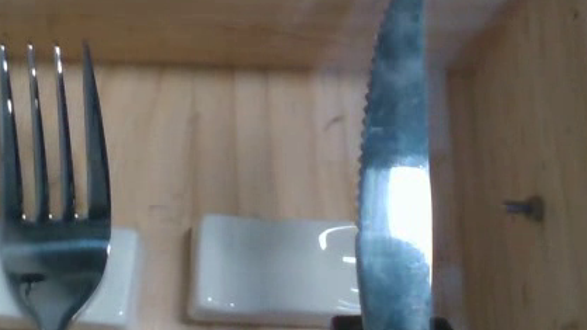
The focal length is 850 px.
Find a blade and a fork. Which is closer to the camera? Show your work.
Blade: pixel (395, 174), depth ≈ 16.7 cm
Fork: pixel (55, 256), depth ≈ 24.9 cm
Depths: 16.7 < 24.9
Closer to the camera: blade
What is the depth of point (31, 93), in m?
0.267
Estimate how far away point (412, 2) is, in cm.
17.1
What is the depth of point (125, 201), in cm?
28.1
